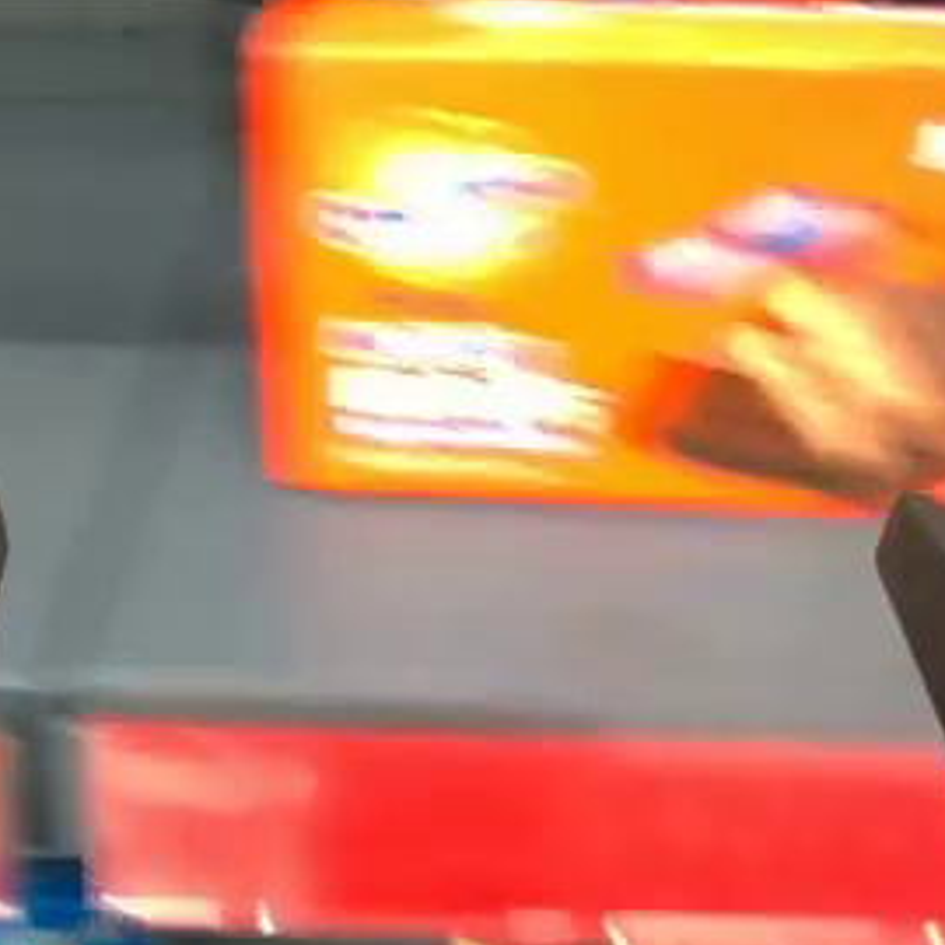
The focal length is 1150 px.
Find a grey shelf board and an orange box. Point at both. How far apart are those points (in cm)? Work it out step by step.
Grey shelf board: at (565, 617), depth: about 24.6 cm
Orange box: at (712, 257), depth: about 23.9 cm
Difference across the image: about 8.2 cm
Depth difference = 24.6 - 23.9 = 0.7 cm
Distance = sqrt(difference across the image^2 + depth difference^2) = sqrt(8.2^2 + 0.7^2) = 8.2 cm
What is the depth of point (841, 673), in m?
0.233
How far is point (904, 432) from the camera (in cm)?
26.0
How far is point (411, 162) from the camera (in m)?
0.233
